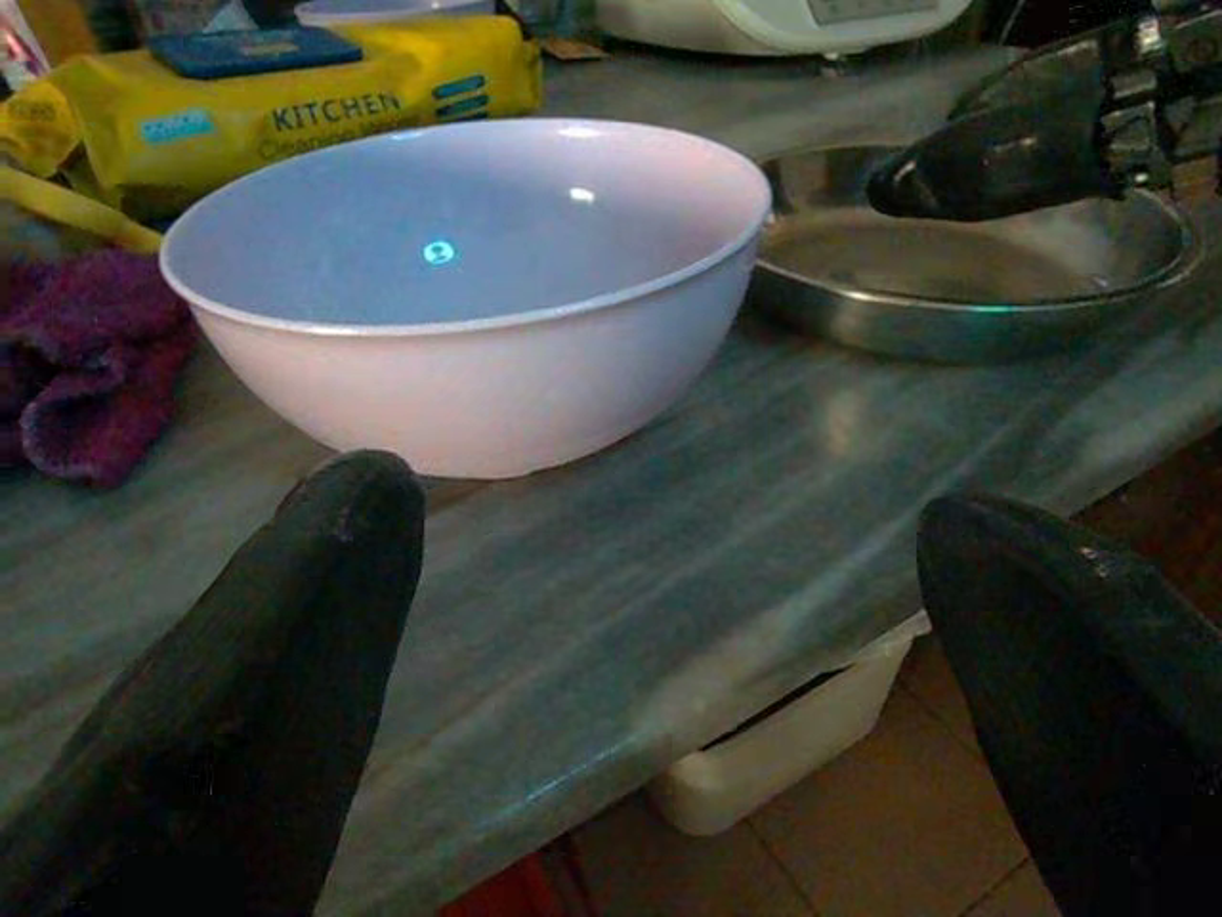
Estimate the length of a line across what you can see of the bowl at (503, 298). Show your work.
True size ≈ 11.5 cm
Endpoints: (182, 298), (741, 298)
Size in the image = 741 − 182 = 559 px
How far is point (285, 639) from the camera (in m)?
0.063
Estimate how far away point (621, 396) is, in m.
0.163
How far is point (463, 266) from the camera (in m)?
0.241
